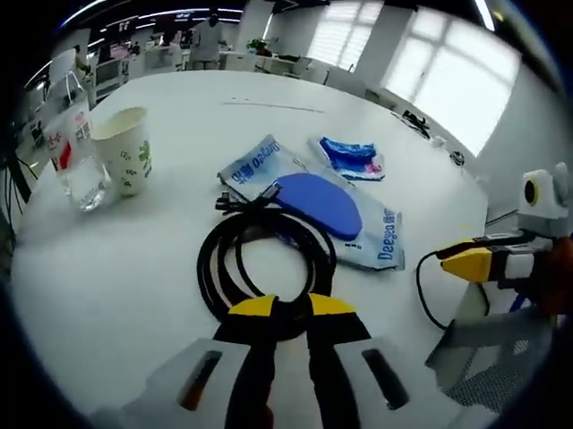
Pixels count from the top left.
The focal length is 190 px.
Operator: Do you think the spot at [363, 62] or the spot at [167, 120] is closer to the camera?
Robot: The spot at [167, 120]
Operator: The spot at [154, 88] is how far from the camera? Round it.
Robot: 40 centimeters
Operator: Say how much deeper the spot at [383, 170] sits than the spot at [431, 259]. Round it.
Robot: 11 centimeters
